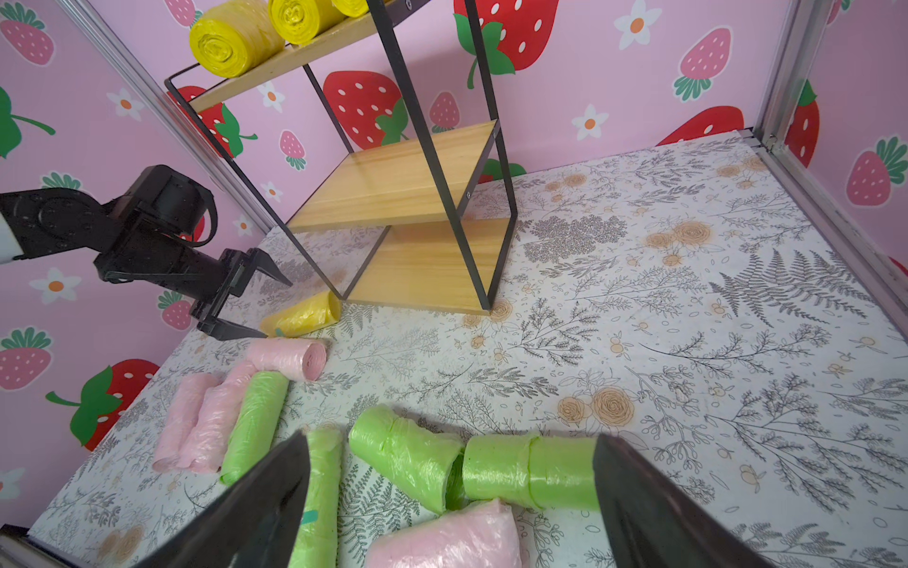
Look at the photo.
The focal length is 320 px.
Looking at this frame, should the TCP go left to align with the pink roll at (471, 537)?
Nope.
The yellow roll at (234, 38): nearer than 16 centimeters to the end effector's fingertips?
Nope.
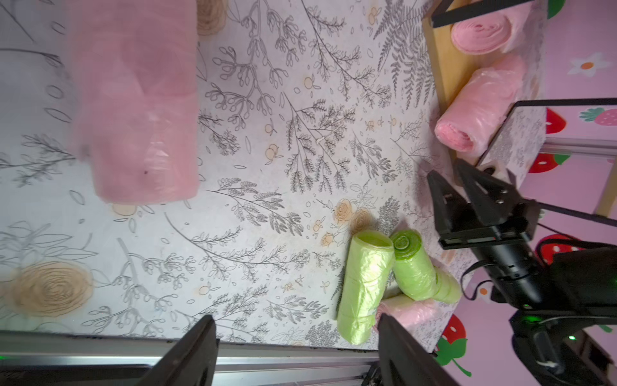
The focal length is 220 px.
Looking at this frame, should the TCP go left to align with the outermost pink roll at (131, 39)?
Yep.
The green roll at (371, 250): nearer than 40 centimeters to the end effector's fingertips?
Yep.
